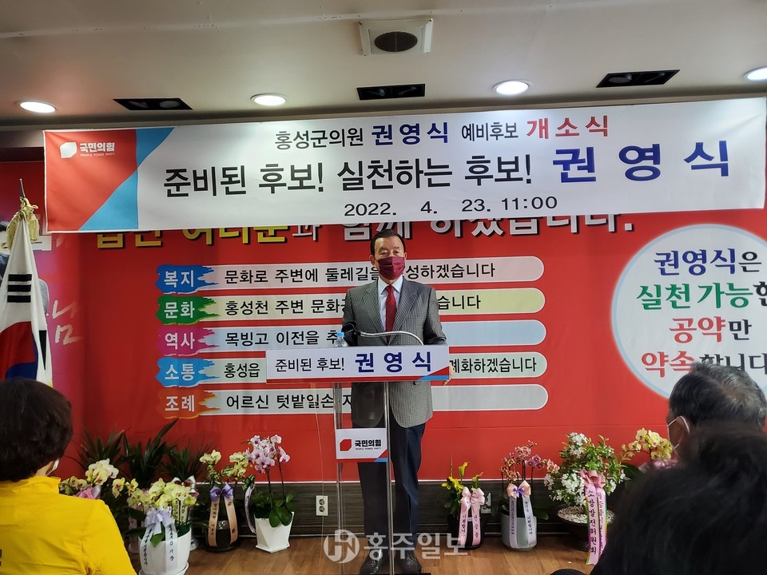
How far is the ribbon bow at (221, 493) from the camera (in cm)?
315.0
